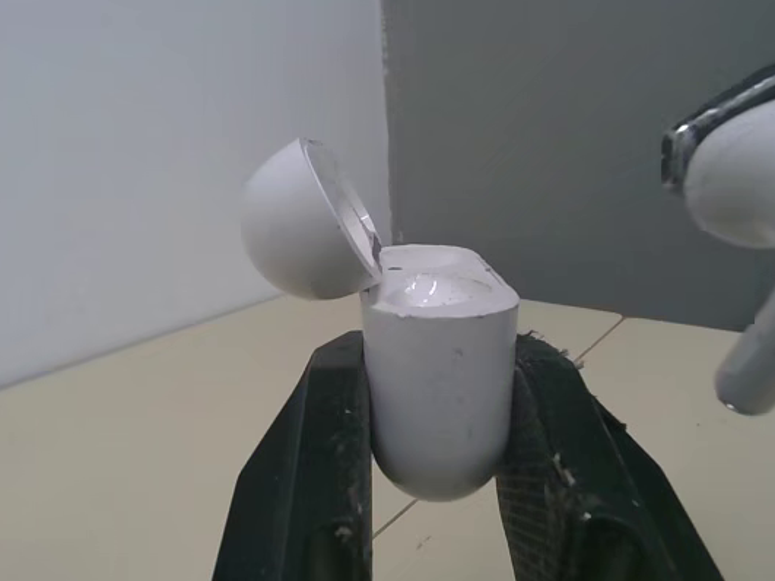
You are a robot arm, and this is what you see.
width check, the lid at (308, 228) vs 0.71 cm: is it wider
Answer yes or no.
Yes
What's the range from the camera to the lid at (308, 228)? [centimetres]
About 7.2 cm
